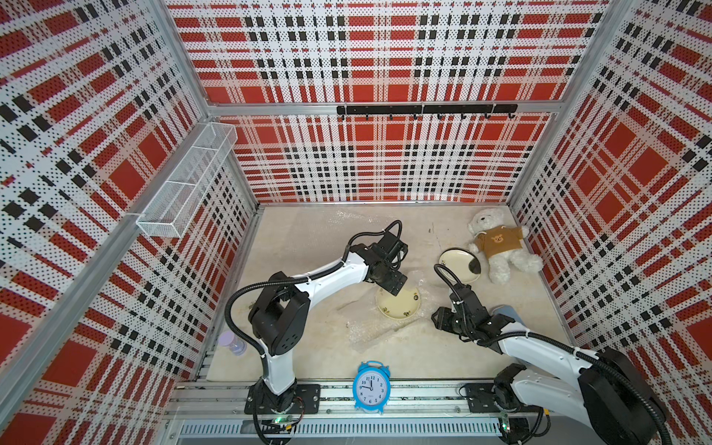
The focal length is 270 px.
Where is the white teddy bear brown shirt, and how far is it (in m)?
(503, 245), 0.998 m
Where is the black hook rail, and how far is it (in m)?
(391, 109), 0.893 m
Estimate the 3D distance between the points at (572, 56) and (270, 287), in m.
1.056
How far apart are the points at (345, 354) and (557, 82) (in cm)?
109.1
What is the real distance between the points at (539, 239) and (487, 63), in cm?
68.1
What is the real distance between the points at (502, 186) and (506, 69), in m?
0.506
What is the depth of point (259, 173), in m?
1.145
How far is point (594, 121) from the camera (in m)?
0.815
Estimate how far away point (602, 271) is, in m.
0.788
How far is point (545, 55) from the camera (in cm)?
81.2
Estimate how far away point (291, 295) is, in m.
0.517
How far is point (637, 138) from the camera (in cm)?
68.3
